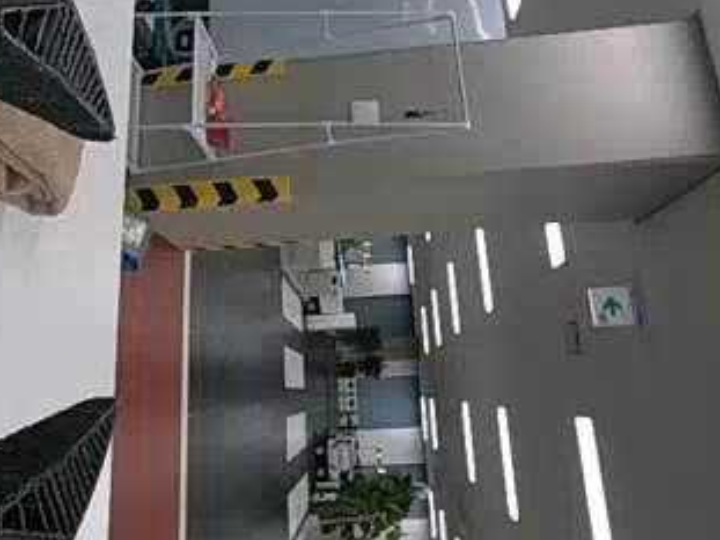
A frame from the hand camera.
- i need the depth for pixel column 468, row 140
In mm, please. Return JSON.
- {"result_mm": 2274}
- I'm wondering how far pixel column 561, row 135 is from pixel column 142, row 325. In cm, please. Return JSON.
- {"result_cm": 219.9}
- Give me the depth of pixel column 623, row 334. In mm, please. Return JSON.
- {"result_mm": 3282}
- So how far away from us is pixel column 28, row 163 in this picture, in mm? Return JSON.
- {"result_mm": 370}
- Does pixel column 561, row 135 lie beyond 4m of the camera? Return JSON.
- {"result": false}
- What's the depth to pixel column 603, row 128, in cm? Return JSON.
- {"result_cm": 226.8}
